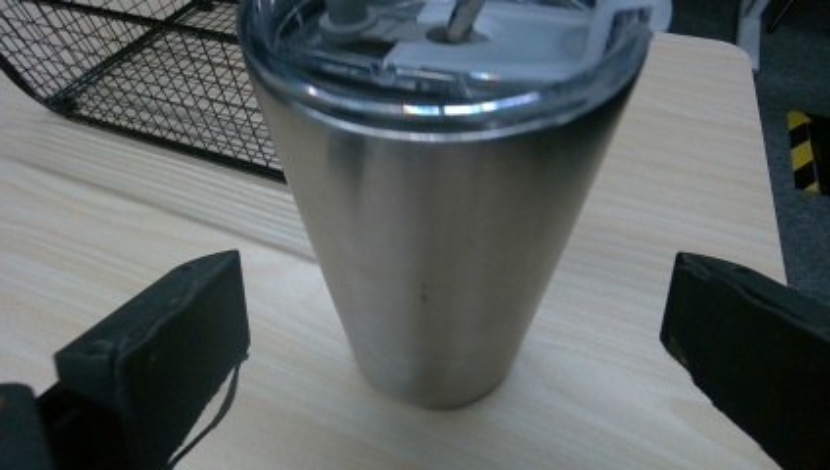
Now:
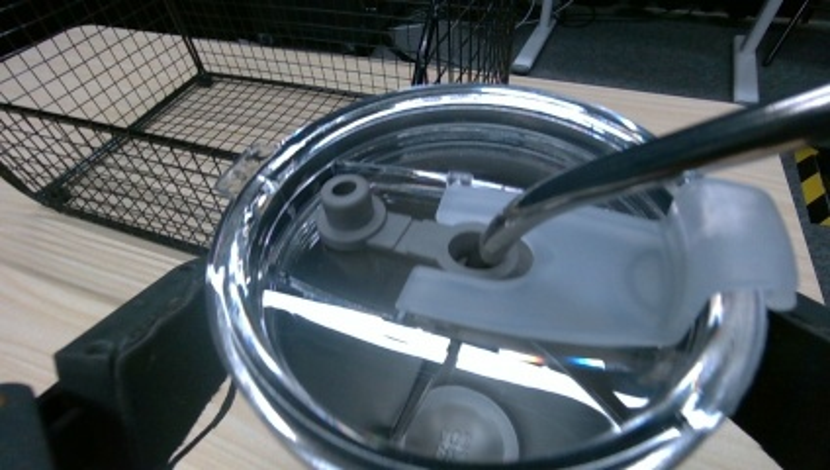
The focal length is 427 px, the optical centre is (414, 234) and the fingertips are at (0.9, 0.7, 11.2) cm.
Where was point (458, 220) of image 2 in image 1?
[433, 20]
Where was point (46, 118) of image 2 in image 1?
[75, 10]
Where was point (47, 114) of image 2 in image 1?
[79, 6]
